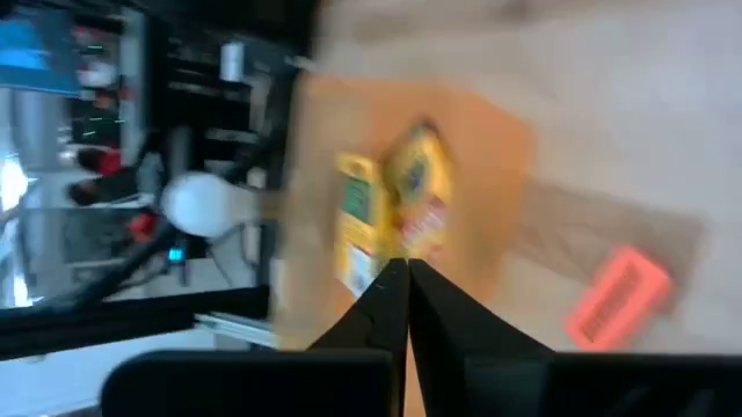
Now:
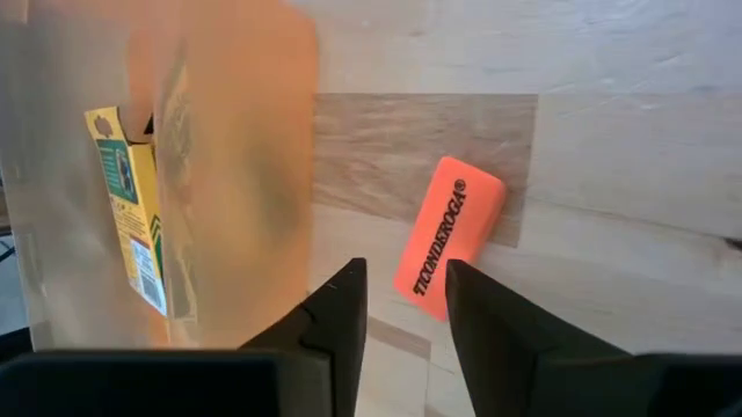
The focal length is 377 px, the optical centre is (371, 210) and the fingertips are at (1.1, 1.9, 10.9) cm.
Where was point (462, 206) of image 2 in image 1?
[630, 284]
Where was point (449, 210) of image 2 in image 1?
[618, 283]
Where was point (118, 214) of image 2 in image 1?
[343, 225]
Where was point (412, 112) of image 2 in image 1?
[600, 207]
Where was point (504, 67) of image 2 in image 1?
[682, 193]
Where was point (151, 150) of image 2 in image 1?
[389, 193]
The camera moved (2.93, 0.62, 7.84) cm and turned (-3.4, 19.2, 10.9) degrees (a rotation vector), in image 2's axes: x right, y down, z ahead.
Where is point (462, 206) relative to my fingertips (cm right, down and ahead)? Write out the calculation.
Match in image 1: (630, 284)
Lens distortion: small, but the point shifts too little to triangulate reliably
Estimated depth: about 11.4 cm
Right of the camera = (x - centre x) * depth / focal length = (462 - 371) * 11.4 / 377 = 2.8 cm
Down from the camera = (y - centre y) * depth / focal length = (206 - 210) * 11.4 / 377 = -0.1 cm
From the fingertips = (right, down, depth) - fingertips = (2.8, -0.1, 11.4) - (1.1, 1.9, 10.9) = (1.7, -2.0, 0.5) cm
Would closing now pinch that exact spot? maybe
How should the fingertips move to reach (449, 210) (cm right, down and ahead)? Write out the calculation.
Match in image 1: (618, 283)
Lens distortion: small, but the point shifts too little to triangulate reliably
Estimated depth: about 11.7 cm
Right of the camera = (x - centre x) * depth / focal length = (449 - 371) * 11.7 / 377 = 2.4 cm
Down from the camera = (y - centre y) * depth / focal length = (210 - 210) * 11.7 / 377 = 0.0 cm
From the fingertips = (right, down, depth) - fingertips = (2.4, 0.0, 11.7) - (1.1, 1.9, 10.9) = (1.3, -1.9, 0.8) cm
Would closing now pinch that exact spot? maybe
